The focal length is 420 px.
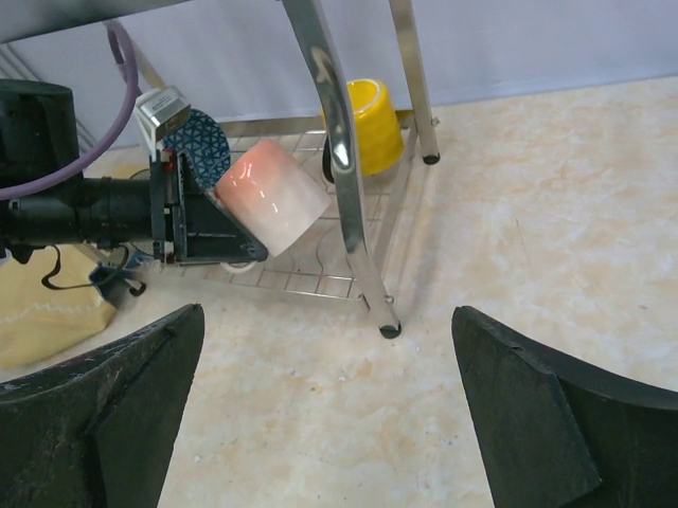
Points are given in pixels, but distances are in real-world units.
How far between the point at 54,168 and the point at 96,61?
1.856ft

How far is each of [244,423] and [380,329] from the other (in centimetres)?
17.3

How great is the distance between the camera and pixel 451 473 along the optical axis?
0.35 metres

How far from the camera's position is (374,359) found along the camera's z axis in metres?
0.43

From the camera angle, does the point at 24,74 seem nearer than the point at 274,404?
No

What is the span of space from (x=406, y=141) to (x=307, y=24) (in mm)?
301

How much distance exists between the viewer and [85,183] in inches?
13.29

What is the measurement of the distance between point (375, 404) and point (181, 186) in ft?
0.89

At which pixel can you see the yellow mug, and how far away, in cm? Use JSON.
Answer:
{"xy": [371, 122], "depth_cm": 46.5}

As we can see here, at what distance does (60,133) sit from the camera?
0.31 meters

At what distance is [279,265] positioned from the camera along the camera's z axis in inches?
21.43

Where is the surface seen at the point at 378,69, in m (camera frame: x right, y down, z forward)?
(0.063, -0.296, 0.650)

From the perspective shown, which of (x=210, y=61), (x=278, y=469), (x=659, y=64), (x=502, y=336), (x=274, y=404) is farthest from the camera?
(x=210, y=61)

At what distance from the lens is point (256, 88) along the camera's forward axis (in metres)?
0.73

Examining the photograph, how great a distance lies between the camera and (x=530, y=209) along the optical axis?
47.9 centimetres

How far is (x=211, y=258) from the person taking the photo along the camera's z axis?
370 mm

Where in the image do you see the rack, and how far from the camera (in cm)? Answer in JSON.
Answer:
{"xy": [339, 139], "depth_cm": 29.3}

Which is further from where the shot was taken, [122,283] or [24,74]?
[24,74]

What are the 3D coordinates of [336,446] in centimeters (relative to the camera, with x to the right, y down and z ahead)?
(-0.2, 17.8, 39.0)
